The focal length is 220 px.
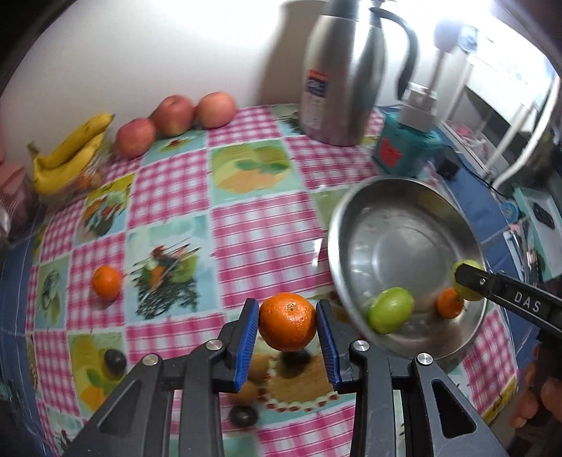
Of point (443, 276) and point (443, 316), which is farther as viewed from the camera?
point (443, 276)

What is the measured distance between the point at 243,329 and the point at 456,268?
0.185 m

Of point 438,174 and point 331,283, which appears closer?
point 331,283

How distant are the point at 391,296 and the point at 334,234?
0.082m

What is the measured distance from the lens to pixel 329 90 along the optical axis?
0.238 meters

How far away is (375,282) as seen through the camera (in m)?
0.220

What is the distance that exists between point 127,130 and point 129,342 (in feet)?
1.073

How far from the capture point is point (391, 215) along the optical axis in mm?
260

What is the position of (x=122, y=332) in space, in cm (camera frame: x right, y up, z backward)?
(-18.2, -9.5, -17.8)

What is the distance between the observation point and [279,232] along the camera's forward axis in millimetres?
241

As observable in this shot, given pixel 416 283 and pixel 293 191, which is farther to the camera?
pixel 293 191

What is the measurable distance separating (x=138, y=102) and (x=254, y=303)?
43.8 cm

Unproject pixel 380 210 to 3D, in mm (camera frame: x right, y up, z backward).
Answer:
(124, 48, -259)

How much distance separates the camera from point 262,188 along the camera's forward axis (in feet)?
0.876

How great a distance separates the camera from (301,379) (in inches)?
6.85

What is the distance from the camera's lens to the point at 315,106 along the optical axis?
0.272 m

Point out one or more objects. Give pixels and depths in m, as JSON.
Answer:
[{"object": "steel thermos jug", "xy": [339, 73], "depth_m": 0.215}, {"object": "teal box", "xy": [404, 147], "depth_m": 0.241}, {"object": "orange tangerine", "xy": [287, 320], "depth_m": 0.111}, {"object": "small tangerine", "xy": [449, 302], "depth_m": 0.184}, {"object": "steel bowl", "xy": [358, 225], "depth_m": 0.245}]

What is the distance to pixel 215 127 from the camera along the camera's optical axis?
0.327m
